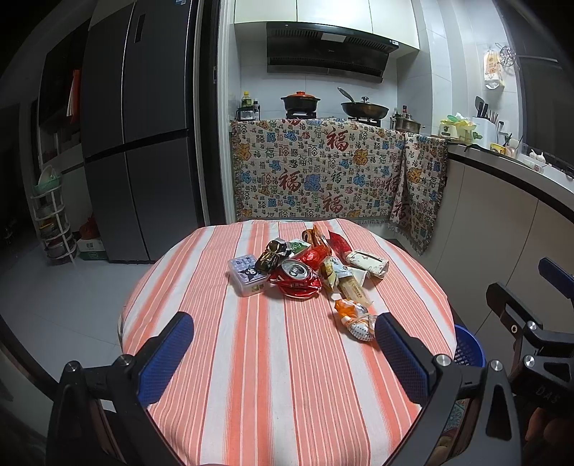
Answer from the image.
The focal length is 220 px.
**Question:** How far does the spot at x=143, y=242 lie from the point of view of this shot?
(a) 189.4 cm
(b) 487.2 cm
(c) 118.1 cm
(d) 303.7 cm
**Answer:** c

**Question:** Which is at a greater distance from the camera, the spot at x=212, y=352 or the spot at x=288, y=179?
(a) the spot at x=212, y=352
(b) the spot at x=288, y=179
**Answer:** b

**Question:** Please determine how far apart the spot at x=212, y=352 and the spot at x=205, y=196 are.
(a) 177.6 cm
(b) 48.0 cm
(c) 92.3 cm
(d) 341.8 cm
**Answer:** c

**Question:** Give me the range from the camera to the spot at x=111, y=128.
(a) 81.3 cm
(b) 47.1 cm
**Answer:** a

**Question:** I'd like the distance from the camera to the spot at x=339, y=174.
(a) 65.8 cm
(b) 40.1 cm
(c) 177.6 cm
(d) 108.1 cm
**Answer:** d

**Question:** Camera-to-spot at x=266, y=203 range?
(a) 63.9 cm
(b) 115.4 cm
**Answer:** b

